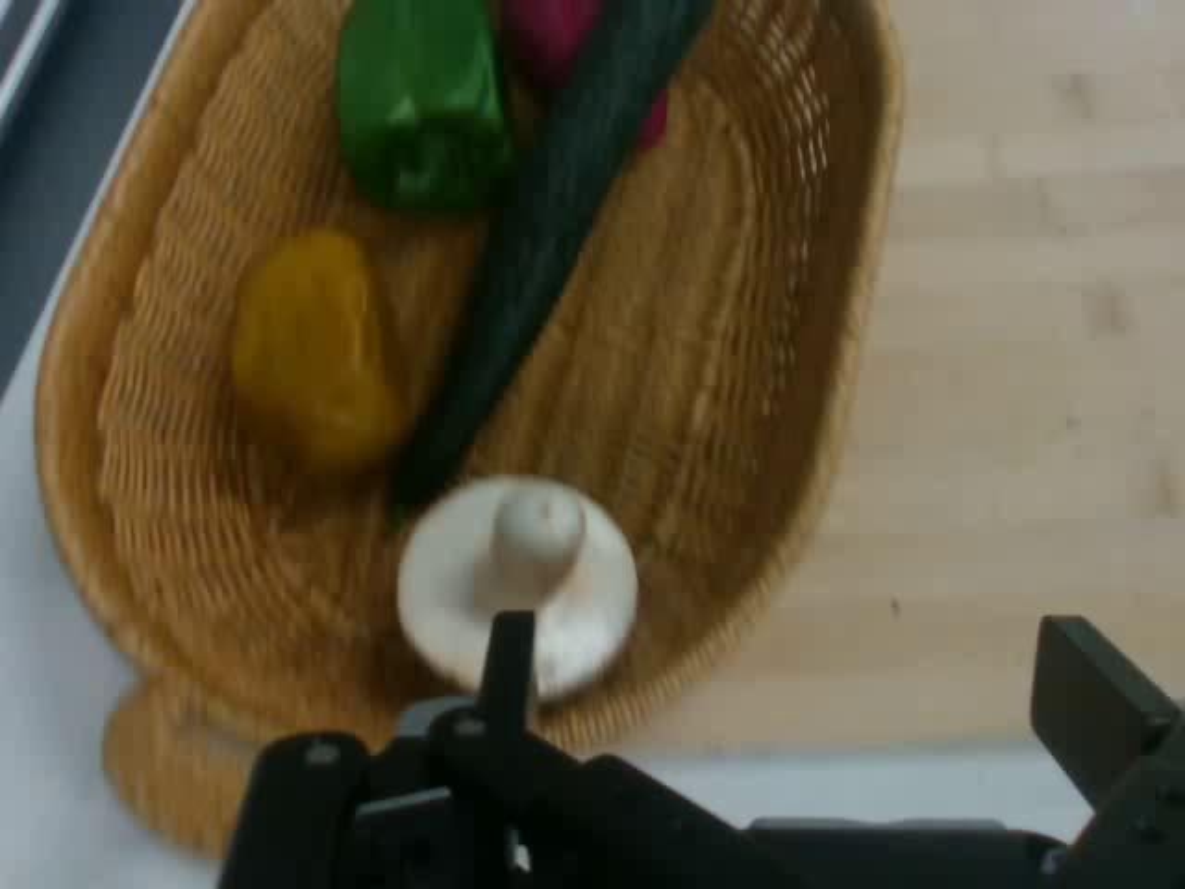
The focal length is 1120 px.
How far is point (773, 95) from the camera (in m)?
0.43
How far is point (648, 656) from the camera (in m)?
0.34
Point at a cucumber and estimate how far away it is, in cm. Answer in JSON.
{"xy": [639, 41], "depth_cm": 39.3}
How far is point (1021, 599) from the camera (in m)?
0.38
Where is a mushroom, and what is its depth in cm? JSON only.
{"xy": [478, 541], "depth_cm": 33.7}
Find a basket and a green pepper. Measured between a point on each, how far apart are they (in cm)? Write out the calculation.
Basket: at (680, 389), depth ≈ 40.7 cm
Green pepper: at (426, 121), depth ≈ 39.8 cm
Difference in the image plane ≈ 13.1 cm
Depth difference = 40.7 - 39.8 = 0.9 cm
Straight-line distance = √(difference in the image plane² + depth difference²) = √(13.1² + 0.9²) = 13.1 cm
